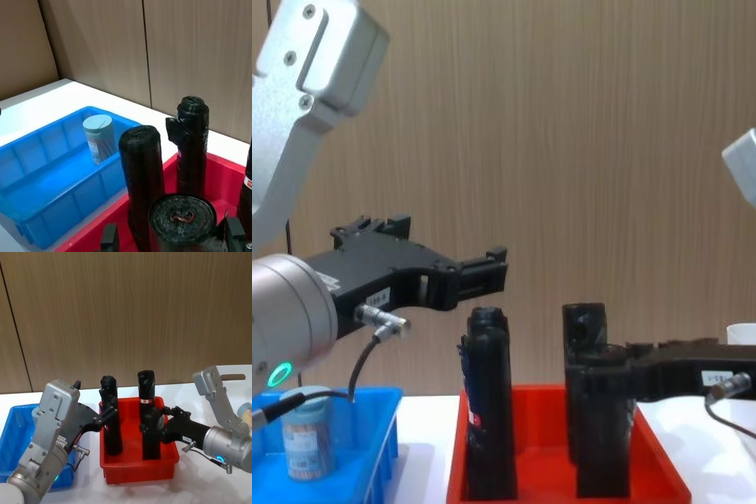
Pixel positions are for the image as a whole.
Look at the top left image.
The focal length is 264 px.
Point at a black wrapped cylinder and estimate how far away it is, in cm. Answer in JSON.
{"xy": [184, 241], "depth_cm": 15.9}
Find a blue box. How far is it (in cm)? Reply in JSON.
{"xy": [14, 178], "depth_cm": 43.7}
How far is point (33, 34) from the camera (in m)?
0.74
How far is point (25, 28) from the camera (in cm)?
72.2
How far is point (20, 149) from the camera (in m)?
0.43
